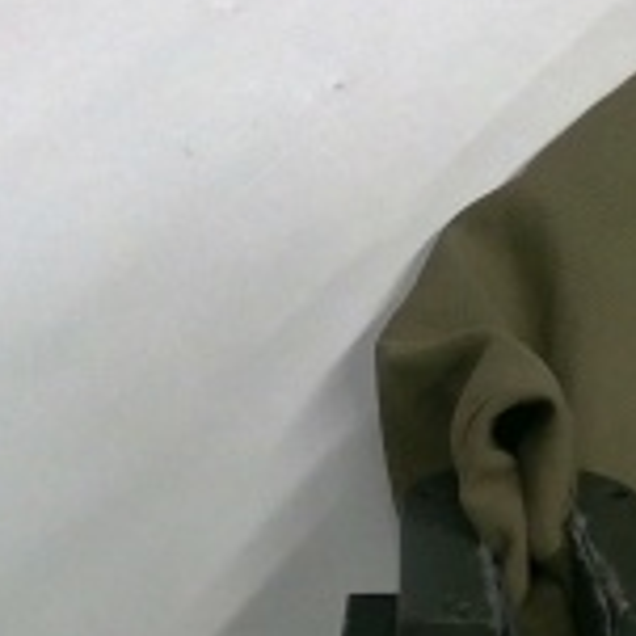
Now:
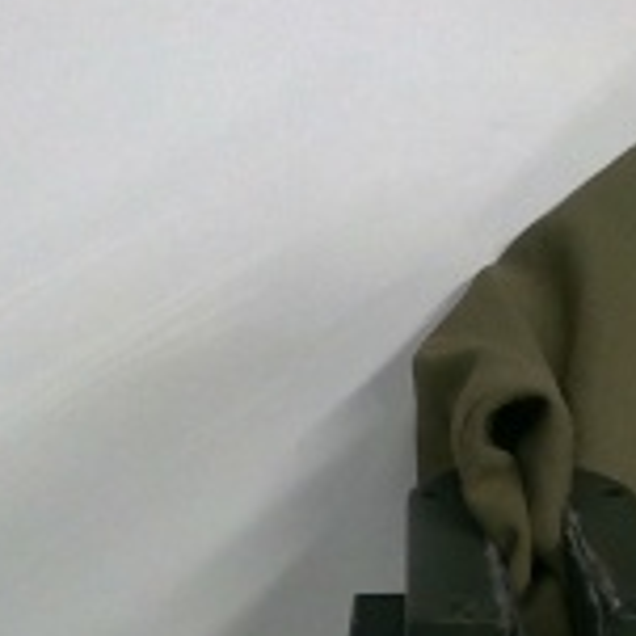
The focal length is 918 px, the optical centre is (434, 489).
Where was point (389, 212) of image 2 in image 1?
[30, 46]
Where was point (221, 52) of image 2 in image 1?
out of view
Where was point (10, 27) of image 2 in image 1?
out of view
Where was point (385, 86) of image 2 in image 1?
out of view
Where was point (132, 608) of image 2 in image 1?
out of view
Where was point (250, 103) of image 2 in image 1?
out of view
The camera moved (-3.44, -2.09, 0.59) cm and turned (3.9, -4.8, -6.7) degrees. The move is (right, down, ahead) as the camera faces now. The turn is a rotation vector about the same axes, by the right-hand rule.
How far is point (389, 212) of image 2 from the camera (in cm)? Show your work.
In image 1: (30, 46)
Lens distortion: small
Corrected for the turn = (30, 46) rotated by (-3.9, 4.8, 6.7) degrees = (176, 96)
Shift in x = 176 - 389 = -213 px
Pixels from centre = 176 - 434 = -258 px
Depth = (focal length * move right - pixels from centre * move ahead) / shift = (918 * (-3.44) - (-258) * 0.59) / (-213) = (-3157.92 - (-152.22)) / (-213) = -3005.7 / (-213) = 14.1 cm
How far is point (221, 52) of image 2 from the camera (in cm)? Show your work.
In image 1: out of view, so can't triangulate
Depth by eye ≈ 14.9 cm
